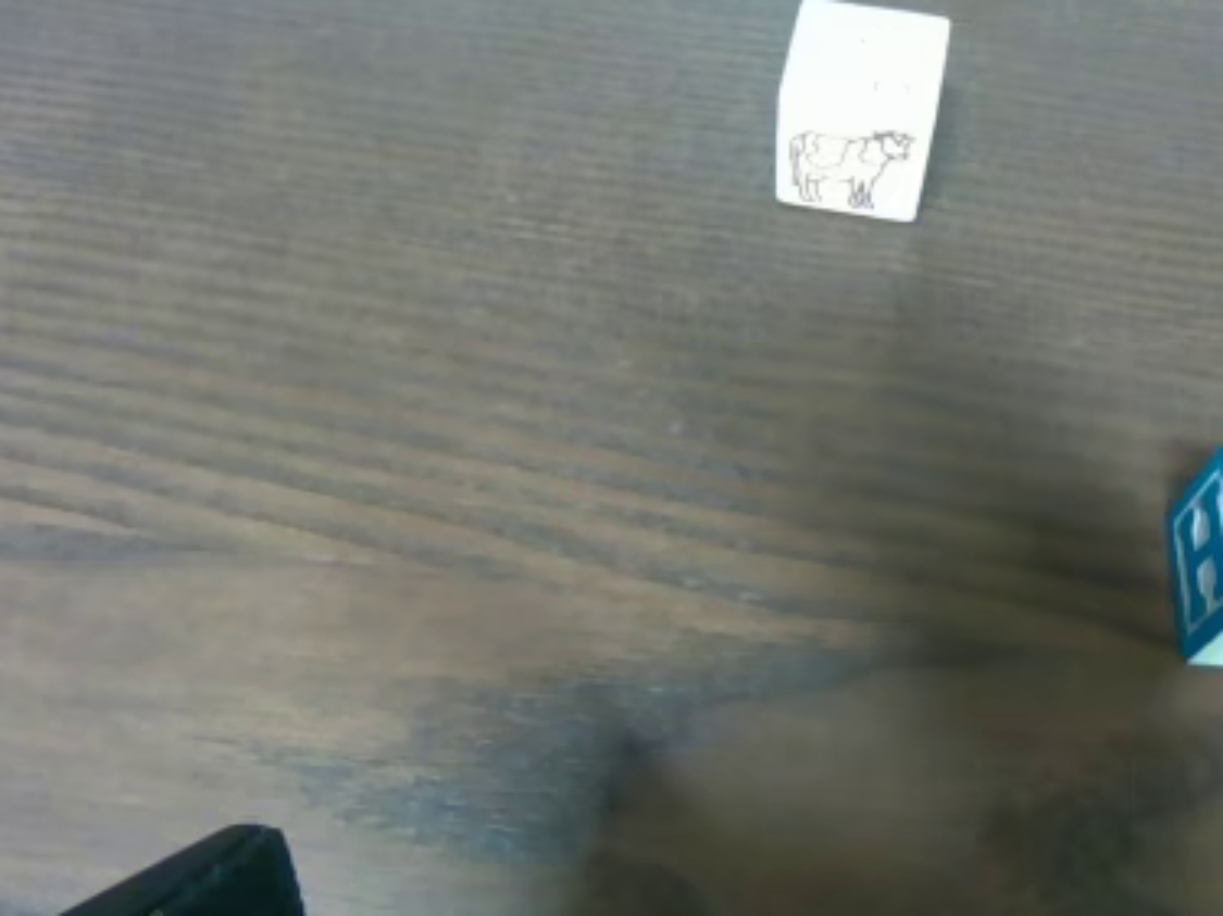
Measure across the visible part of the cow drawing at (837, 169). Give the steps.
Actual span ≈ 2.0 cm
Endpoints: (790, 169), (885, 169)
Apparent span = 885 − 790 = 95 px
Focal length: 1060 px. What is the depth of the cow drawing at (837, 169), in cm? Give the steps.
Distance from the camera = focal length × actual span / apparent span = 1060 × 2.0 / 95 = 22.3 cm
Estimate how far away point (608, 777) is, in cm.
17.9
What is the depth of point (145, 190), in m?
0.227
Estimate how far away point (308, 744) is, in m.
0.180
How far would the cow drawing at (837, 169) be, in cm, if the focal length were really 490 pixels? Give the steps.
Distance from the camera = focal length × actual span / apparent span = 490 × 2.0 / 95 = 10.3 cm
